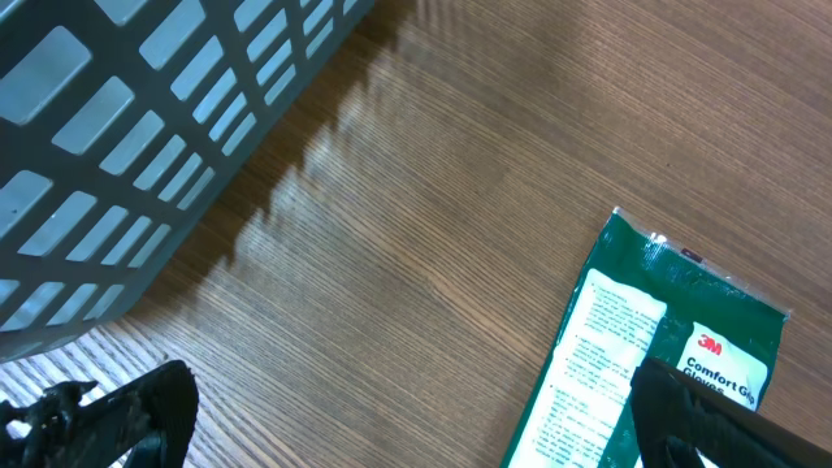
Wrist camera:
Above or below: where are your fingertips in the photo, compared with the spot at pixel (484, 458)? above
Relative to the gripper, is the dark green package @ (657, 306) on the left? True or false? false
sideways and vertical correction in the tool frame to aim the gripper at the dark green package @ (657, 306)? right by 6.0 inches, then down by 3.4 inches
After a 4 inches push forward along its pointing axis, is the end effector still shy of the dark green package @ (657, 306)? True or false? true
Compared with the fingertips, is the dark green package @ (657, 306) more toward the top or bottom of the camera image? top
